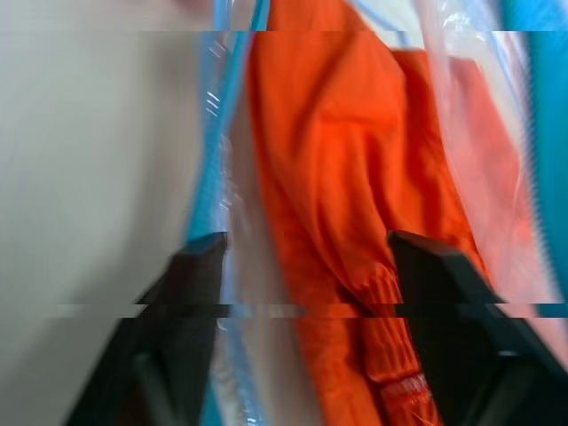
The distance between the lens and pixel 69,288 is 10.1 cm.
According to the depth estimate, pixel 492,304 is 6.7 cm from the camera.
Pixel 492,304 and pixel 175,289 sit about 6.2 cm from each other.
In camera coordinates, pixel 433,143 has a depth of 16.7 cm.
